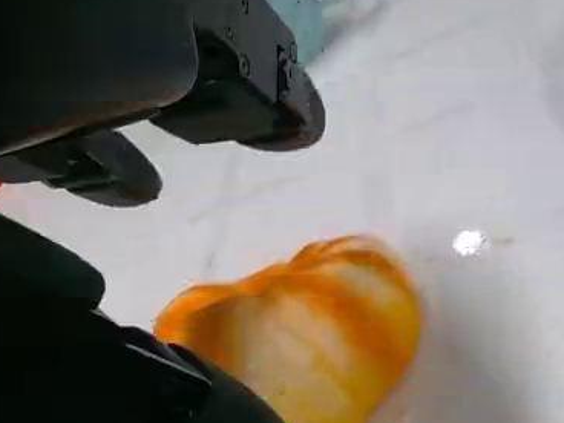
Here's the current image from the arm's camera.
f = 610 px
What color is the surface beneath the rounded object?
White or pale grey

Which is closer to where the photo was taken from, pixel <527, 216> or pixel <357, 365>?
The closer one is pixel <357, 365>.

How far are pixel <357, 365> and pixel <534, 229> from each other?
Estimated: 3.7 in.

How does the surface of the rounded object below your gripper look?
It has blurry, uneven bands of darker and paler color.

How distant is pixel <527, 216> from the spot located at <311, 336>?
It's about 4.2 in.

How far away does pixel <264, 155> sit from the point where this was shot?
It's roughly 14.9 in from the lens.

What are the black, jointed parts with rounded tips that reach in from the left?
Your gripper's fingers

